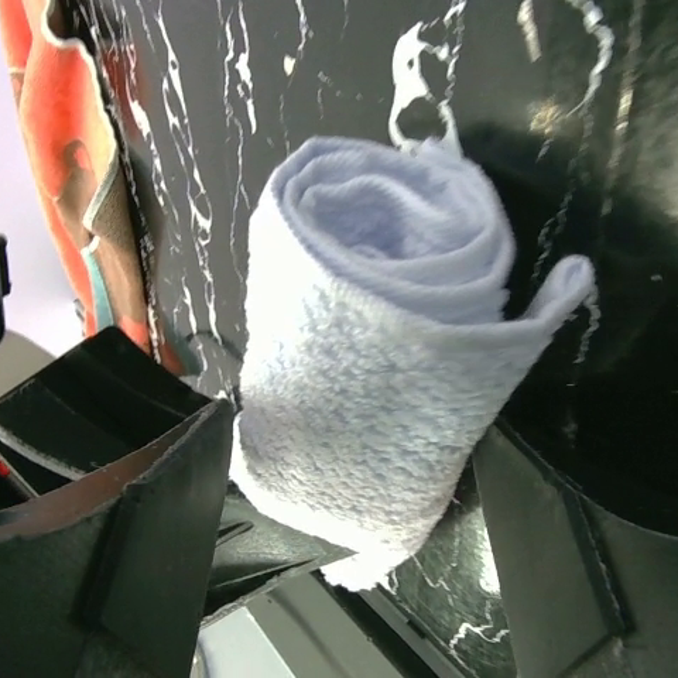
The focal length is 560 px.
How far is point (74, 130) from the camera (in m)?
0.378
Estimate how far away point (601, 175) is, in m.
0.105
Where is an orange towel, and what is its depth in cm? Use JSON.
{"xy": [67, 130], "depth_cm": 37.7}
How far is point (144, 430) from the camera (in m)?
0.195
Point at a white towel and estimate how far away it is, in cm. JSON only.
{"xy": [384, 359], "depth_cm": 10.8}
